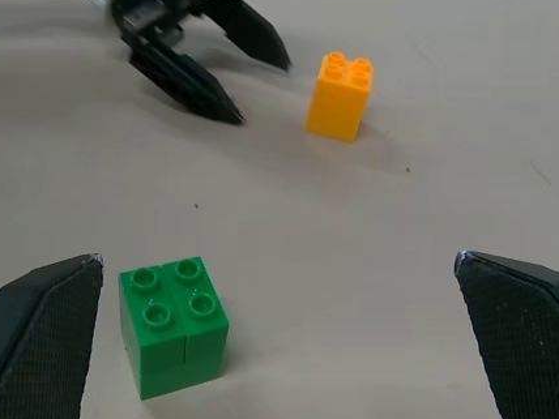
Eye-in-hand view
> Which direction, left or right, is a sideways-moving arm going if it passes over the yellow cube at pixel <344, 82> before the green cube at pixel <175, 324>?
left
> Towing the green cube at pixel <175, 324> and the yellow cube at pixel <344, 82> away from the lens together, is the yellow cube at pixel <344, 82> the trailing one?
no
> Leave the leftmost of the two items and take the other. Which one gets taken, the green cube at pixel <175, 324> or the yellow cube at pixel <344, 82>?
the yellow cube
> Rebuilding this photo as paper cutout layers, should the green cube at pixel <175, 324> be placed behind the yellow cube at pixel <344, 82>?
no
